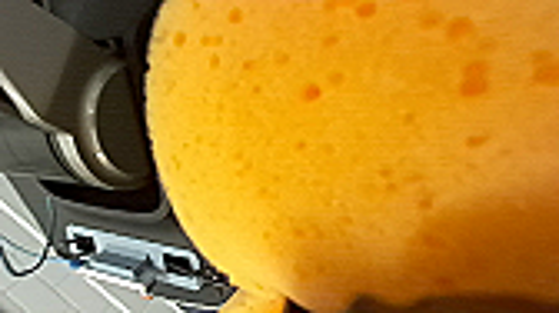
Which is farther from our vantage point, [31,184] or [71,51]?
[31,184]

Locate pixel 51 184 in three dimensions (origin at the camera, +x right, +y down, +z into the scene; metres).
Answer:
(-0.279, 0.033, 0.366)

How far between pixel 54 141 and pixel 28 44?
0.07 metres

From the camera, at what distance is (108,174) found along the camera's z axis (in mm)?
247

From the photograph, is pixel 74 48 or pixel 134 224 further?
pixel 134 224

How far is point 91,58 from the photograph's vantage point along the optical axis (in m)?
0.23

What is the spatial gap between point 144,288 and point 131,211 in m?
0.11

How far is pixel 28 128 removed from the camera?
0.718ft

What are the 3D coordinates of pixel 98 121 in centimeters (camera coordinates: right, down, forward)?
(-13.7, -3.0, 22.9)

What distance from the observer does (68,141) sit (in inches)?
8.75

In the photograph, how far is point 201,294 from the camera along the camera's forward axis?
0.36m

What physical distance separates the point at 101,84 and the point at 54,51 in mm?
36

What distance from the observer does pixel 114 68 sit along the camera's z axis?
0.24m

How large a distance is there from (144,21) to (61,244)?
364 millimetres

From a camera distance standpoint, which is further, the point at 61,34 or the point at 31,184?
the point at 31,184

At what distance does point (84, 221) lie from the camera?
1.294ft

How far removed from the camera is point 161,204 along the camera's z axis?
1.003ft

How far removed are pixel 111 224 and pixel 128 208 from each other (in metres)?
0.08

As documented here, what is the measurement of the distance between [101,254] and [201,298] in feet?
0.47

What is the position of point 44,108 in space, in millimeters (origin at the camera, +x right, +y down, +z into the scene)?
(-163, -37, 208)

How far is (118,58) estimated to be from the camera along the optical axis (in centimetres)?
24.6
